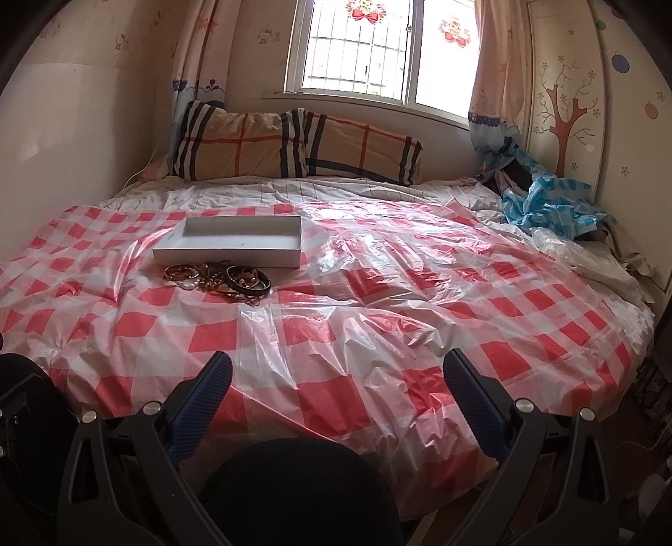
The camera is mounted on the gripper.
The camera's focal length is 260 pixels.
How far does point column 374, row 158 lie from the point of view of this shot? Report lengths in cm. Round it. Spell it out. one hundred eleven centimetres
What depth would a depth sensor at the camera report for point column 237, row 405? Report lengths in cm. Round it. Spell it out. nineteen centimetres
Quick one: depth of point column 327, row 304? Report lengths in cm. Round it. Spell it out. thirty-seven centimetres
